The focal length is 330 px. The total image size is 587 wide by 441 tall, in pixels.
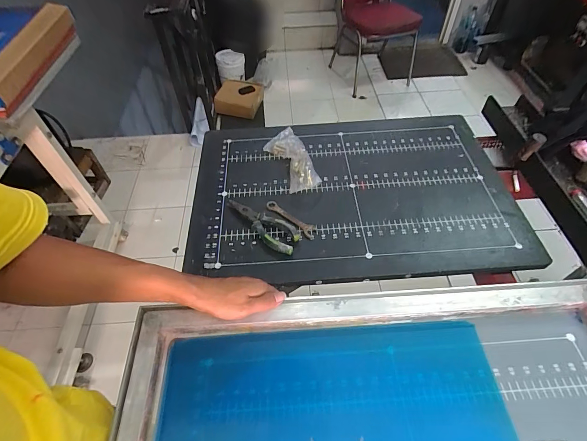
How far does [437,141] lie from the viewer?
0.720 m

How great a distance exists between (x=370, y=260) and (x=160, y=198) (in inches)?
65.12

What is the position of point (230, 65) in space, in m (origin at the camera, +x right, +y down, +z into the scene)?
(-0.474, -1.165, 2.485)

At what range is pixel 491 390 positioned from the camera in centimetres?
42.3

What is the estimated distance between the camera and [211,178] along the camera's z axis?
67.1 cm

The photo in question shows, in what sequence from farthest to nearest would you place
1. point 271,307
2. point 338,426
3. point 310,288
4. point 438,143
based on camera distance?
point 438,143 → point 310,288 → point 271,307 → point 338,426

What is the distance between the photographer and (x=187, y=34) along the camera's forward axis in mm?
1916

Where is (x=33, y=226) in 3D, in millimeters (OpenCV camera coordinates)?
(-257, 6, 325)

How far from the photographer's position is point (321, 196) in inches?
25.27

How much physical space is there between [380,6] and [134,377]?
2.633 m

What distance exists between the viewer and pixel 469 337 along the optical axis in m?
0.462

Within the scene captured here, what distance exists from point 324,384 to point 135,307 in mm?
1283

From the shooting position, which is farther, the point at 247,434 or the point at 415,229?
the point at 415,229

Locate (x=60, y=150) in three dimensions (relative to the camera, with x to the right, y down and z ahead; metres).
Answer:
(-0.884, -0.267, 1.251)

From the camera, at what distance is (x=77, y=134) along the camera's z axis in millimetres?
2377

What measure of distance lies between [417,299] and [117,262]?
403mm

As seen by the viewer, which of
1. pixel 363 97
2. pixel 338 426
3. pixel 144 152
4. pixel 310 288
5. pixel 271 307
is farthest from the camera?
pixel 363 97

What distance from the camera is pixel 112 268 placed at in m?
0.396

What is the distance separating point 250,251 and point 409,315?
269 millimetres

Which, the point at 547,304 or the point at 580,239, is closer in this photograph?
the point at 547,304

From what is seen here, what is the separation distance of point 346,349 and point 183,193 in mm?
1645

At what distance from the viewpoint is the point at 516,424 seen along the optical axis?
0.399m

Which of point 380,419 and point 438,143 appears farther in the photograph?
point 438,143
